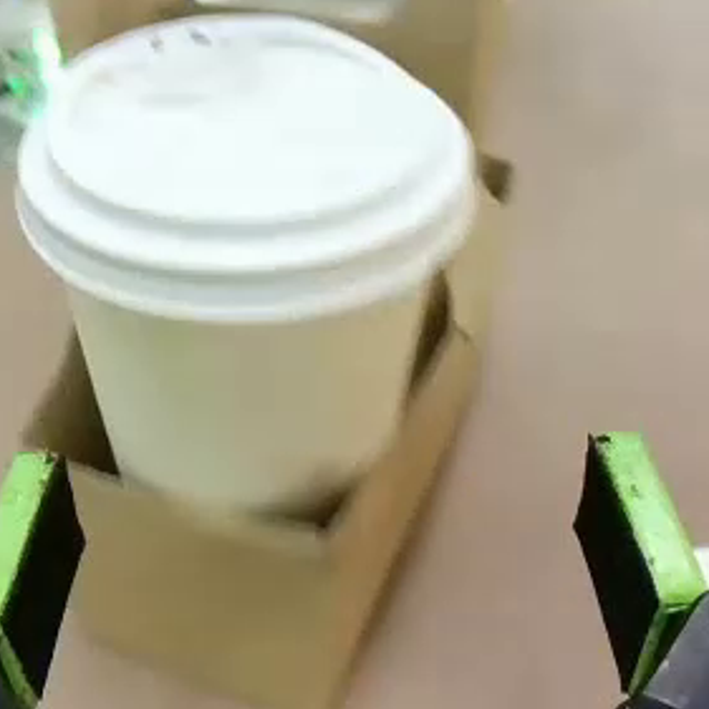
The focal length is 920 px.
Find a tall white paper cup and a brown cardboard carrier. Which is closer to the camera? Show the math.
Tall white paper cup: pixel (251, 195), depth ~ 15.0 cm
Brown cardboard carrier: pixel (251, 606), depth ~ 21.4 cm
Comparison: 15.0 < 21.4
Closer to the camera: tall white paper cup
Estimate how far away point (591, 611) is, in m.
0.267
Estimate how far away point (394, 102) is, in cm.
17.3
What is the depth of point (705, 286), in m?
0.399
